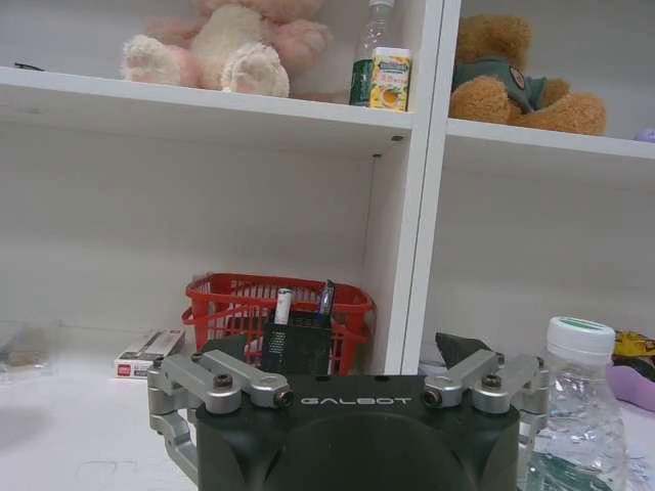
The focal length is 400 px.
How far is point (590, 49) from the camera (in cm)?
67.5
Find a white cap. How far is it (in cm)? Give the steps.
Location: (578, 340)
Endpoints: (576, 362), (584, 321)
Span in pixels = sqrt((584 - 576)**2 + (362 - 321)**2) = 42 px
Real span ~ 2.5 cm
Depth = focal length * real span / span in pixels = 400 * 2.5 / 42 = 23.8 cm
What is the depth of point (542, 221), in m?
0.70
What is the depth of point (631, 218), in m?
0.70
